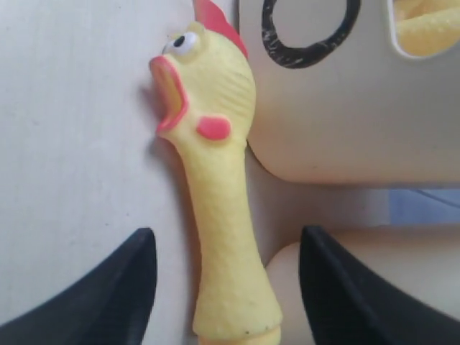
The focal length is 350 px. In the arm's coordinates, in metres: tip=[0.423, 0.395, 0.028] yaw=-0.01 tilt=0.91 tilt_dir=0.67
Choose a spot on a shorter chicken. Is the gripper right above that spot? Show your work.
Shorter chicken: at (205, 108)
Spot straight below the gripper: (141, 241)
Error right in the image ≈ 0.016 m
Error up in the image ≈ 0.060 m
Image right, in the arm's axes = (cos(yaw), sin(yaw)) = (cos(-0.01), sin(-0.01)) = (1.000, -0.010)
Image up, in the arm's axes = (-sin(yaw), cos(yaw)) = (0.010, 1.000)
Move = error right * image right + error up * image up = 0.016 * (1.000, -0.010) + 0.060 * (0.010, 1.000) = (0.017, 0.060) m
Target = tip + move = (0.423, 0.395) + (0.017, 0.060) = (0.440, 0.455) m
Length of the move = sqrt(0.017^2 + 0.060^2) = 0.062 m
Lined up (within 0.02 m)? 0.062 >= 0.02, so no
